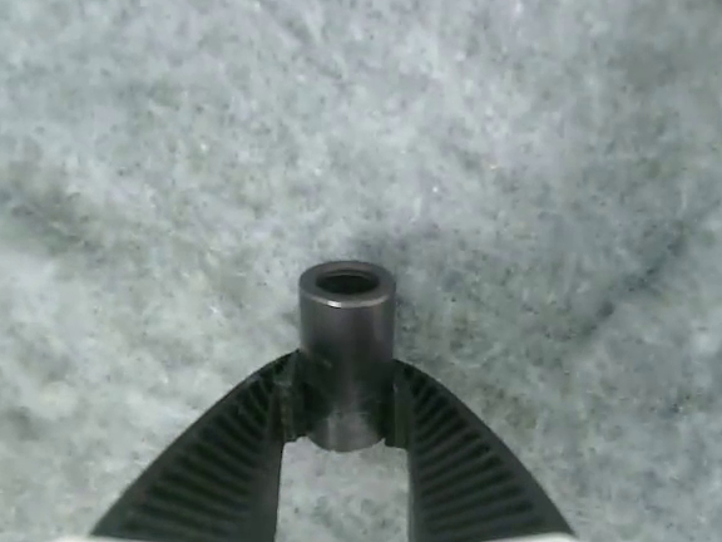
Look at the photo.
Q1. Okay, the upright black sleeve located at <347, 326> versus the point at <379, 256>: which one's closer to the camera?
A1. upright black sleeve located at <347, 326>

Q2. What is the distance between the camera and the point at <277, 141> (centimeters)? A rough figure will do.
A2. 12

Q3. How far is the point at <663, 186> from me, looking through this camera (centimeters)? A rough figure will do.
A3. 12

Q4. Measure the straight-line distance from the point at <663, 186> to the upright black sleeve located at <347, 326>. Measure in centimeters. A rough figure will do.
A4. 8

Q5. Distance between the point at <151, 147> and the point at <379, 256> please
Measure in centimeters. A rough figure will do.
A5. 5

